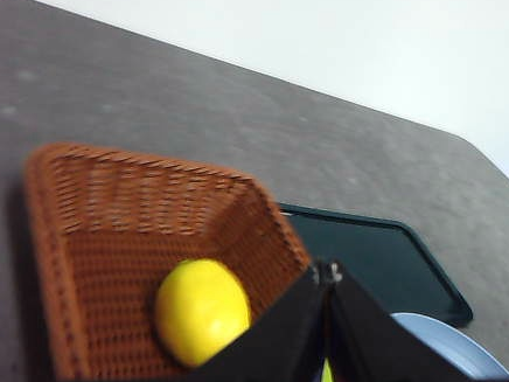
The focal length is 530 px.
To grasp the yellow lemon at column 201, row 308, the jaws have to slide left.
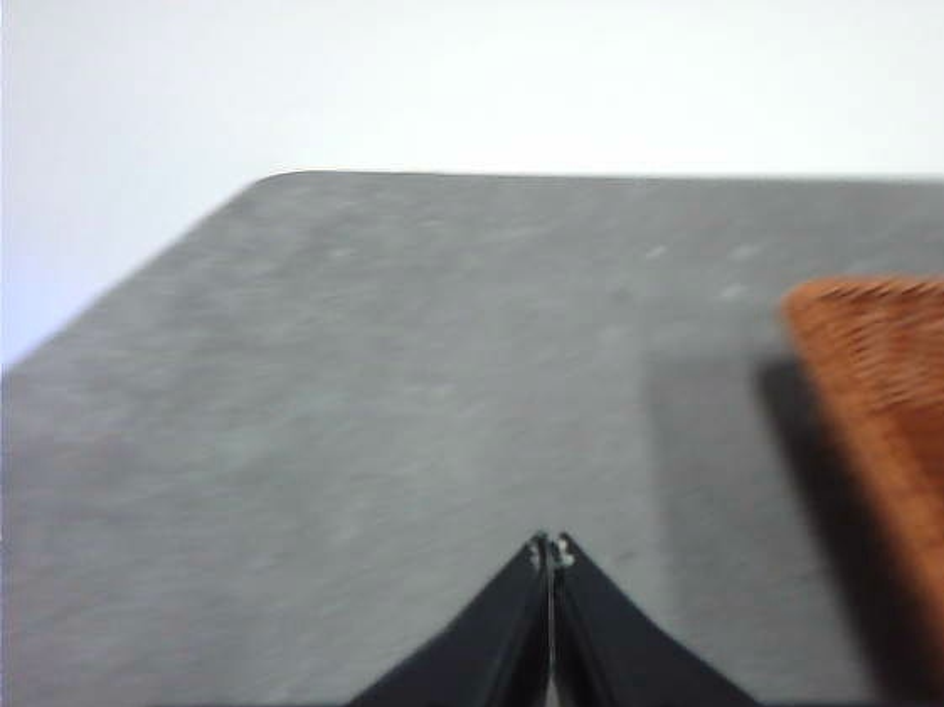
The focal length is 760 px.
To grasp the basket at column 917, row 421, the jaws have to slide right.
